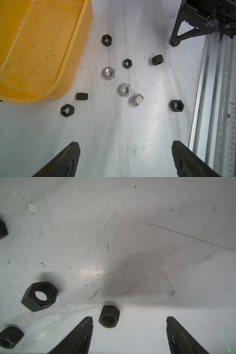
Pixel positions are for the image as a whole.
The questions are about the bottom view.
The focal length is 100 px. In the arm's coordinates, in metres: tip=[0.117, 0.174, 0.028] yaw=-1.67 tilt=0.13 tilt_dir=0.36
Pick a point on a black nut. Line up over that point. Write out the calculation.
Black nut: pixel (109, 315)
Spot straight below the gripper: (131, 306)
Gap right in the picture ≈ -0.023 m
Gap up in the picture ≈ -0.001 m
Picture right, in the arm's axes = (cos(yaw), sin(yaw)) = (cos(-1.67), sin(-1.67)) = (-0.099, -0.995)
Picture up, in the arm's axes = (-sin(yaw), cos(yaw)) = (0.995, -0.099)
Move = gap right × picture right + gap up × picture up = -0.023 × (-0.099, -0.995) + (-0.001) × (0.995, -0.099) = (0.001, 0.023) m
Goal = tip + move = (0.117, 0.174) + (0.001, 0.023) = (0.118, 0.197) m
Distance to move = √(0.001² + 0.023²) = 0.023 m
Already lined up (within 0.02 m)? 0.023 ≥ 0.02, so no
